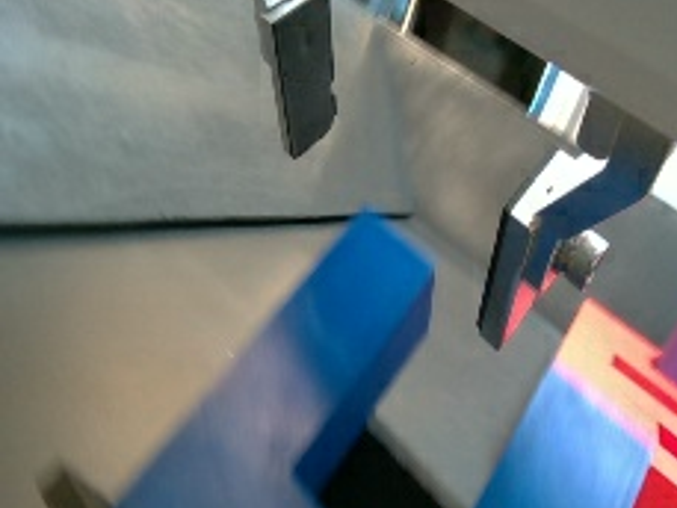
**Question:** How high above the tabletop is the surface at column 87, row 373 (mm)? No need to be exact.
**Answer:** 0mm

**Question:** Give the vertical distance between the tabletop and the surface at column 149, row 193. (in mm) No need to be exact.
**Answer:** 15mm

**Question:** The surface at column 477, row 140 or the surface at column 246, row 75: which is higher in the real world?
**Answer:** the surface at column 477, row 140

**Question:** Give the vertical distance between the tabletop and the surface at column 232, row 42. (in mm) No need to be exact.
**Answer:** 81mm

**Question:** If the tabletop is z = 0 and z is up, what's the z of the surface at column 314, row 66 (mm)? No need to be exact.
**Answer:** 117mm

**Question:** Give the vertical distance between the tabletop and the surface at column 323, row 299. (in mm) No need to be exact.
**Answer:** 74mm

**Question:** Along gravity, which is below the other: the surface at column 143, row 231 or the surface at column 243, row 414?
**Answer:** the surface at column 143, row 231

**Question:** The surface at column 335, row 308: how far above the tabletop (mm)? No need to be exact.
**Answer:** 75mm

